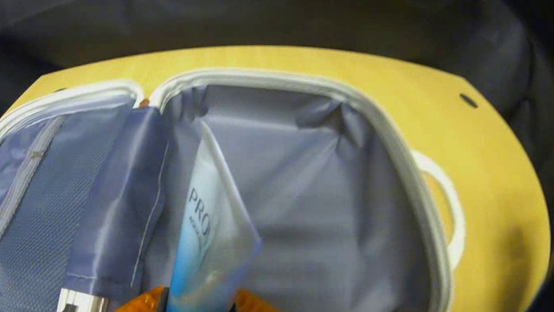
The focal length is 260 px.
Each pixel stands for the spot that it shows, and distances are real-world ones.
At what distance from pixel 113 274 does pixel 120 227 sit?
0.030 meters

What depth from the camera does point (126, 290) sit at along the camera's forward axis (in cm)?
9.7

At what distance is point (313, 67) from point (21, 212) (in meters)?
0.453

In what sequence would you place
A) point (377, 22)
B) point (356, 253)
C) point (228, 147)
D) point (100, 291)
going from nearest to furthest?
point (100, 291) → point (356, 253) → point (228, 147) → point (377, 22)

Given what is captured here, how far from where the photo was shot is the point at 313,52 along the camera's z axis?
46.4 centimetres

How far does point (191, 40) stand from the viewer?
16.05 inches

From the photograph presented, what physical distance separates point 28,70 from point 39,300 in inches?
22.39

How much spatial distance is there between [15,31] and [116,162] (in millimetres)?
511

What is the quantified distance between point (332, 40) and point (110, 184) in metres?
0.490

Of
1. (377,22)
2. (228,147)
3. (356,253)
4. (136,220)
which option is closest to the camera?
(136,220)

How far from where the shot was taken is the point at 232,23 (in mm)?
400

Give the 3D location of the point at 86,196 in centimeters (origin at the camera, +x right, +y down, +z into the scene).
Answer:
(-13.0, 3.0, 13.7)

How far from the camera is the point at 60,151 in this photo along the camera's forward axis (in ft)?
0.531

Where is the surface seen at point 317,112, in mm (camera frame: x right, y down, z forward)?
(44, -51, 262)

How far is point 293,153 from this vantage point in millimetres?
248

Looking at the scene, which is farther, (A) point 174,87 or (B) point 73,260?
(A) point 174,87

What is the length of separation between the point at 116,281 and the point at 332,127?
0.818ft

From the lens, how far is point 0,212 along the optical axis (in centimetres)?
10.7

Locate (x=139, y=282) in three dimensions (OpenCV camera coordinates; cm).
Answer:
(-7.2, 8.1, 11.0)

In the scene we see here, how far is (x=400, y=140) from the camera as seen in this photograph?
0.198 m

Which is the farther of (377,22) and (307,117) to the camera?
(377,22)

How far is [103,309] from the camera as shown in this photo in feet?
0.253

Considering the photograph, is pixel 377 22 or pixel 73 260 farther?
pixel 377 22
